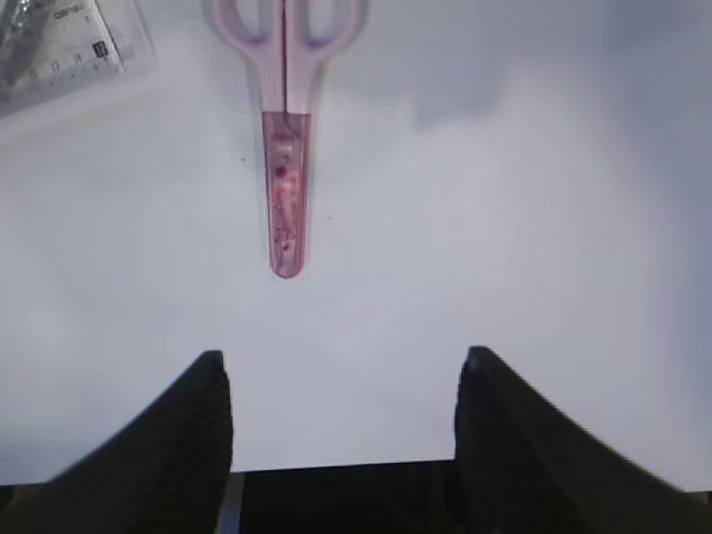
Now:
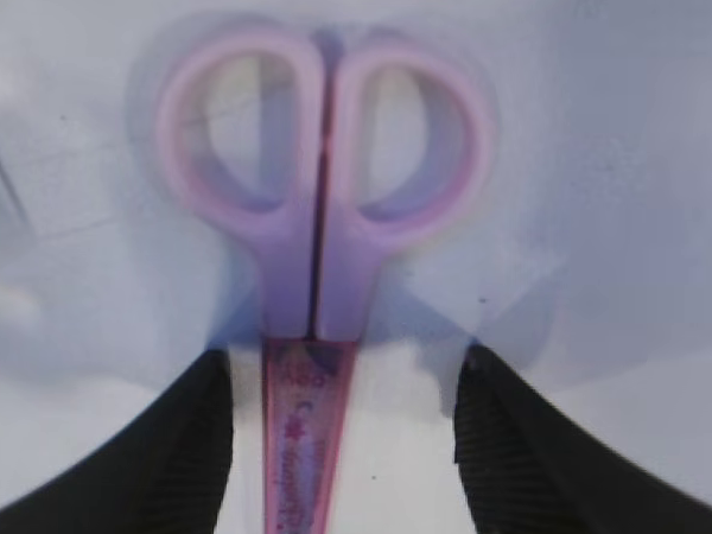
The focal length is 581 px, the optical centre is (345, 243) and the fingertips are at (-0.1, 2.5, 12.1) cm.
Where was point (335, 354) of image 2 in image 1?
[297, 122]
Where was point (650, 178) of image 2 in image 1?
out of view
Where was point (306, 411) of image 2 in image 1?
[286, 159]
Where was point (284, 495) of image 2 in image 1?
[277, 217]
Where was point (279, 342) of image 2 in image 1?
[269, 114]
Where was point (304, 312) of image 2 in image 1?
[281, 96]
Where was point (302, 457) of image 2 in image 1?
[285, 190]
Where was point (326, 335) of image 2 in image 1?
[292, 109]
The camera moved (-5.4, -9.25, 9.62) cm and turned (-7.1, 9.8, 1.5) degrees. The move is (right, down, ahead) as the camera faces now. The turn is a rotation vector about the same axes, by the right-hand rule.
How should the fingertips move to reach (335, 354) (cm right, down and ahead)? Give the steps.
Same point in image 1: (297, 122)
Lens distortion: small
Without the rotation = (297, 122) rotated by (7.1, -9.8, -1.5) degrees = (186, 42)
Shift in y = 42 - 354 = -312 px
Pixels from centre = 42 - 243 = -201 px
Depth = (focal length * move down - pixels from centre * move ahead) / shift = (581 * (-9.25) - (-201) * 9.62) / (-312) = (-5374.25 - (-1933.62)) / (-312) = -3440.63 / (-312) = 11.0 cm
Right of the camera = (x - centre x) * depth / focal length = (335 - 345) * 11.0 / 581 = -0.2 cm
Down from the camera = (y - centre y) * depth / focal length = (354 - 243) * 11.0 / 581 = 2.1 cm
Offset = (right, down, depth) - fingertips = (-0.2, 2.1, 11.0) - (-0.1, 2.5, 12.1) = (-0.1, -0.4, -1.1) cm
Would closing now pinch that exact spot? yes
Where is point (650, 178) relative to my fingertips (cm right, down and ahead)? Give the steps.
Same point in image 1: out of view, so can't triangulate
Depth by eye ~ 10.1 cm
Right of the camera = (x - centre x) * depth / focal length = (650 - 345) * 10.1 / 581 = 5.3 cm
Down from the camera = (y - centre y) * depth / focal length = (178 - 243) * 10.1 / 581 = -1.1 cm
Offset = (right, down, depth) - fingertips = (5.3, -1.1, 10.1) - (-0.1, 2.5, 12.1) = (5.4, -3.6, -2.0) cm
Would closing now pinch that exact spot? no
